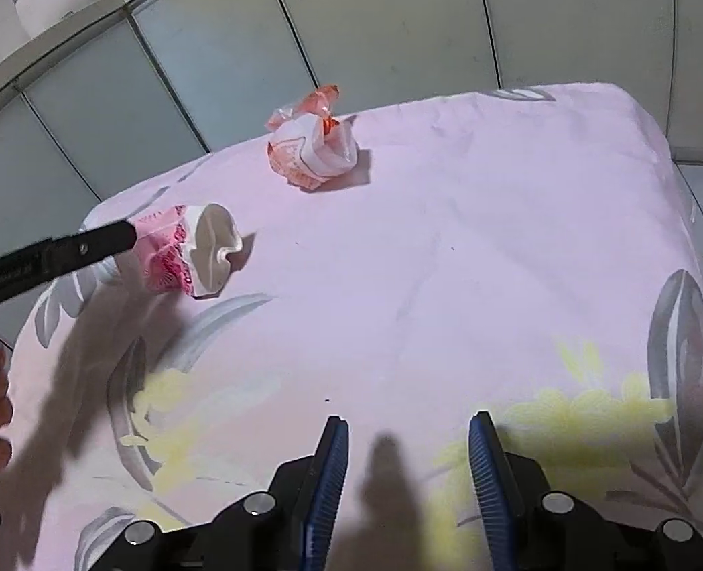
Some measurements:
**What's the range from the camera to the crumpled orange-and-white wrapper at 313,146, in centimeters?**
22.8

**What depth would a depth sensor at the camera report for the spot at 145,234, in centimeters?**
23.5

**I'd like the distance from the camera to the spot at 140,466. (Unit: centimeters)**
17.6

**Less than 4.2 cm between the lens and the spot at 694,494? Answer yes or no.**
No

**The spot at 192,244: less than 39 cm from camera? Answer yes or no.**
Yes

**Please tell me the depth of the spot at 76,427 as seen from the camera. (Unit: centimeters)**
21.0

